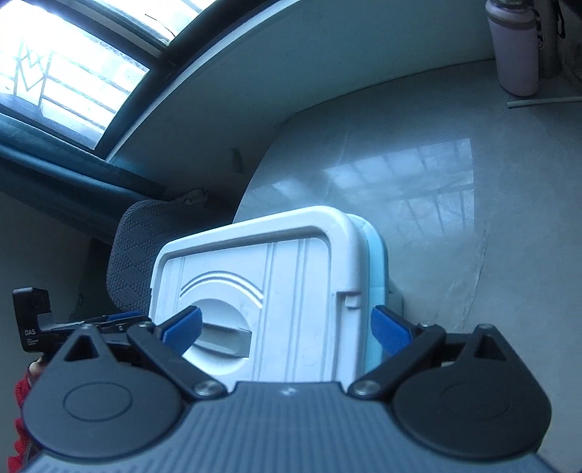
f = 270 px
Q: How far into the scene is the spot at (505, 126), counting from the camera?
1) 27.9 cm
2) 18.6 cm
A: 1) 27.9 cm
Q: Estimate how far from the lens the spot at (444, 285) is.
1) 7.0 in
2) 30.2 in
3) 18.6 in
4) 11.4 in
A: 4) 11.4 in
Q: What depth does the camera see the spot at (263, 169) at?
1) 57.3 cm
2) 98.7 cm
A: 1) 57.3 cm
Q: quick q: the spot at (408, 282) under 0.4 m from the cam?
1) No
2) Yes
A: 2) Yes
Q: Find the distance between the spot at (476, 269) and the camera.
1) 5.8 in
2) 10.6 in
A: 2) 10.6 in
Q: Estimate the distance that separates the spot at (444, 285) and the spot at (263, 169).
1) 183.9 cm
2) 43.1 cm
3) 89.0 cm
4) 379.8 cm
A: 2) 43.1 cm
